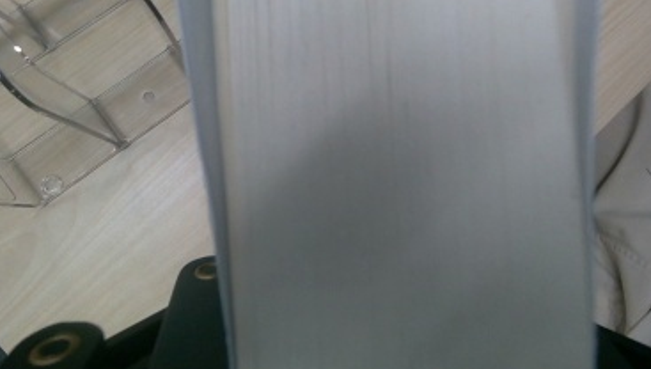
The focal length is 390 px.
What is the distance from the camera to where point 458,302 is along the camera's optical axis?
0.059 metres

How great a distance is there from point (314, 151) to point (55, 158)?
316 millimetres

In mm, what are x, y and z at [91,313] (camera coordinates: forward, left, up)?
(286, 180, -99)

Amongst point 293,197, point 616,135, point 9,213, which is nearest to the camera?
point 293,197

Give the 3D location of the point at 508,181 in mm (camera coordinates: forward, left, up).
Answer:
(58, -27, 0)

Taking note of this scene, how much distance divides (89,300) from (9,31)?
0.216m

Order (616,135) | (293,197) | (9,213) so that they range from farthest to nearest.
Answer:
1. (616,135)
2. (9,213)
3. (293,197)

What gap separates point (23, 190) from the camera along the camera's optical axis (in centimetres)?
28.6

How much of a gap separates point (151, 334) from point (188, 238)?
23.6 centimetres

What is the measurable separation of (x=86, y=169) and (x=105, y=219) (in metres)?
0.042

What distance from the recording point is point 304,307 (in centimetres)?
5.8

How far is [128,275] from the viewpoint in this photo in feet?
0.956

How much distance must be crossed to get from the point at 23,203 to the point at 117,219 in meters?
0.073

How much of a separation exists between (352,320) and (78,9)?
0.358 meters

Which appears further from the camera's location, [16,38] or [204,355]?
[16,38]

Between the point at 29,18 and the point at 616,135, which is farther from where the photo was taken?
the point at 616,135

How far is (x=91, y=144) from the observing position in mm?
295

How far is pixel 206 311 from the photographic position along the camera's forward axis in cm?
7.4

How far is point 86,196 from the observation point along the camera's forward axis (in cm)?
29.2

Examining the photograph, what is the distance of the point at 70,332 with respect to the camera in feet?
0.223

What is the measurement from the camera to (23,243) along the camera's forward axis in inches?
11.17

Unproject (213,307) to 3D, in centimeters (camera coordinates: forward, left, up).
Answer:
(7.5, 2.2, -2.5)

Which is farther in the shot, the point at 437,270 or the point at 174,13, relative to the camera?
the point at 174,13
